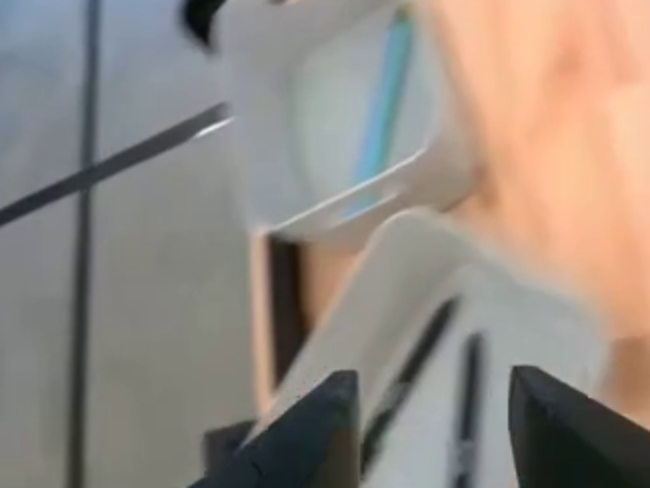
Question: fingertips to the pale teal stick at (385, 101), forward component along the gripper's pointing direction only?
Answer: 14.7 in

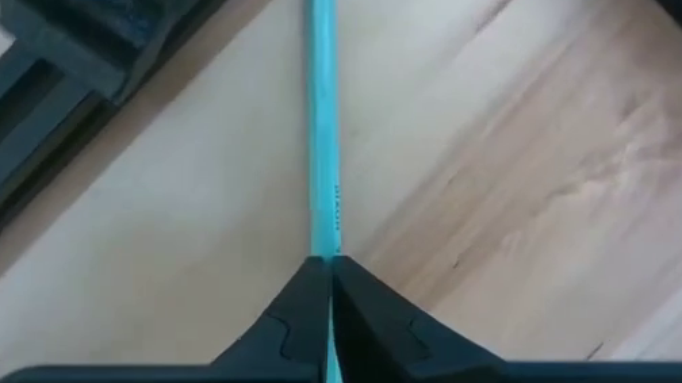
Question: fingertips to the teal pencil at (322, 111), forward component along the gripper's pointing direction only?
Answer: 0.4 in

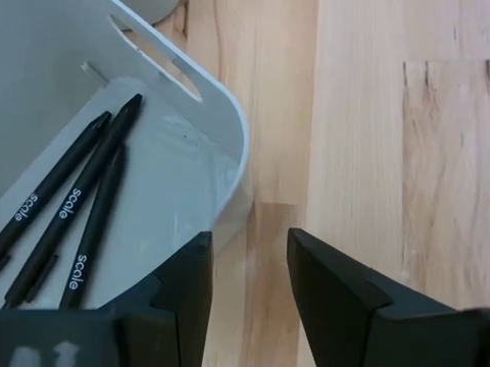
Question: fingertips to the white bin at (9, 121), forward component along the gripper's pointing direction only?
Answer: 2.9 in

